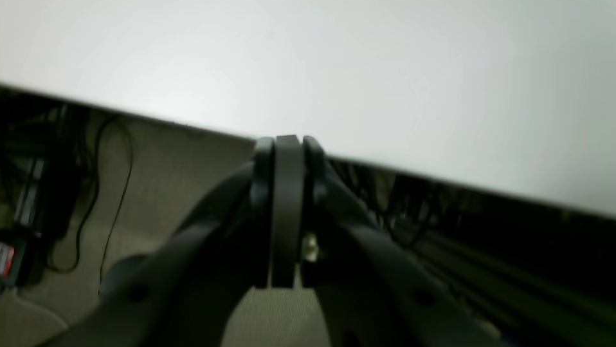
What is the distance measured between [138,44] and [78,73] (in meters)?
0.04

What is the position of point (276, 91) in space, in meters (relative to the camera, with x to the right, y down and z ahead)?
(-0.017, -0.043, 0.183)

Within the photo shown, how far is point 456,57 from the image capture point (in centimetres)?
17.5

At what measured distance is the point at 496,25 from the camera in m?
0.17

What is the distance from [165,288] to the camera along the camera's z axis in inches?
2.36

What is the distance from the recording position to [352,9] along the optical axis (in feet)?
0.59

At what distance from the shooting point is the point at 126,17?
0.19 m

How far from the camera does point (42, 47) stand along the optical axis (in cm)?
19.8

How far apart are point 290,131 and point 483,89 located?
96 millimetres

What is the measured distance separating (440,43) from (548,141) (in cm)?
6.8

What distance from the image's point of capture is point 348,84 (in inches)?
7.07

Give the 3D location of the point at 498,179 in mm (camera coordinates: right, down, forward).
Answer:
(91, 3, 173)

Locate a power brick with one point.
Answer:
(9, 259)

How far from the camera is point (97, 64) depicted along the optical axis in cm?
19.4

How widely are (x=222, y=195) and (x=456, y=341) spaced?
59mm
